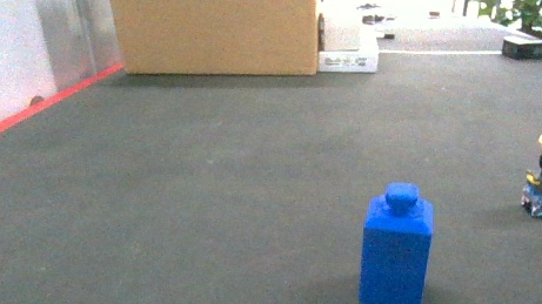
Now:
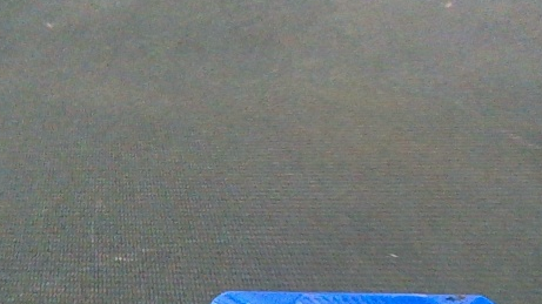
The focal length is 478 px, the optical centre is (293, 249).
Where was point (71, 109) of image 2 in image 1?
[243, 198]
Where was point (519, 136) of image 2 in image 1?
[465, 213]
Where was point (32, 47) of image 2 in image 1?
[206, 171]
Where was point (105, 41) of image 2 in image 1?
[246, 170]
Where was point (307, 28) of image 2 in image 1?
[354, 168]
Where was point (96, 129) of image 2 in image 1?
[261, 206]
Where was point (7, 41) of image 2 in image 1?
[190, 168]
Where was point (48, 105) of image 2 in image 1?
[231, 196]
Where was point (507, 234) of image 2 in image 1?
[461, 244]
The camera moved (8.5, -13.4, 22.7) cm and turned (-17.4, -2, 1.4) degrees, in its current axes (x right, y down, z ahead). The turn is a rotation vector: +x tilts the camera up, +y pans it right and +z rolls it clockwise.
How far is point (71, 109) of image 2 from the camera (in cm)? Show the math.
In image 1: (243, 198)
Lens distortion: small
Corrected for the turn = (243, 198) rotated by (17.4, 2, -1.4) degrees = (253, 43)
Shift in x = 253 - 71 = 182 px
Pixels from centre = 253 - 293 = -40 px
Depth = (focal length * move right - pixels from centre * move ahead) / shift = (478 * 8.5 - (-40) * 22.7) / 182 = (4063 - (-908)) / 182 = 4971 / 182 = 27.3 cm
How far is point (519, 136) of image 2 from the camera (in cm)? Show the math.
In image 1: (465, 213)
Lens distortion: small
Corrected for the turn = (465, 213) rotated by (17.4, 2, -1.4) degrees = (495, 52)
Shift in y = 52 - 136 = -84 px
Pixels from centre = 52 - 249 = -197 px
Depth = (focal length * move down - pixels from centre * move ahead) / shift = (478 * (-13.4) - (-197) * 22.7) / (-84) = (-6405.2 - (-4471.9)) / (-84) = -1933.3 / (-84) = 23.0 cm
